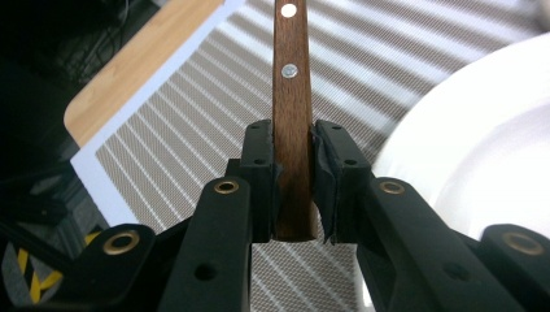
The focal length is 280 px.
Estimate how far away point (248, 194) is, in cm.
7.3
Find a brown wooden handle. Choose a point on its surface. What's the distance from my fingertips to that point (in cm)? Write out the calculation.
Where the fingertips would meet: at (300, 160), depth: about 11.2 cm
Brown wooden handle: at (296, 220), depth: about 9.3 cm
Forward = object depth - fingertip depth = 9.3 - 11.2 = -1.9 cm
Right of the fingertips: about -0.3 cm
Down from the fingertips: about 1.9 cm
Distance = sqrt(forward^2 + right^2 + down^2) = sqrt((-1.9)^2 + (-0.3)^2 + 1.9^2) = 2.7 cm
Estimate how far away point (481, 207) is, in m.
0.13
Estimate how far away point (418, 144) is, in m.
0.13
